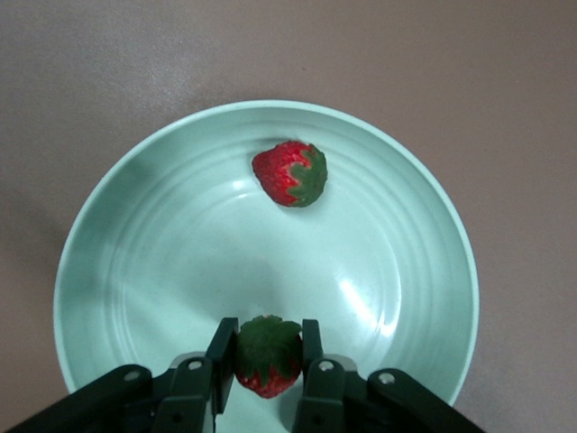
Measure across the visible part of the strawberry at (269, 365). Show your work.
Physical size ≈ 3.2 cm
Opposite edges: (269, 315), (269, 398)
Size in pixels = 398 − 315 = 83 px
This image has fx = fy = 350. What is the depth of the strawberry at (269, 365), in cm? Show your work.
Depth = focal length × physical size / size in pixels = 350 × 3.2 / 83 = 13.5 cm
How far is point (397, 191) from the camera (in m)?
0.177
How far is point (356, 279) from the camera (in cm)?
18.8
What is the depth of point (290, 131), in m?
0.168
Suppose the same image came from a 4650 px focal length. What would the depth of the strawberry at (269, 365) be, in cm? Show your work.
Depth = focal length × physical size / size in pixels = 4650 × 3.2 / 83 = 179.3 cm
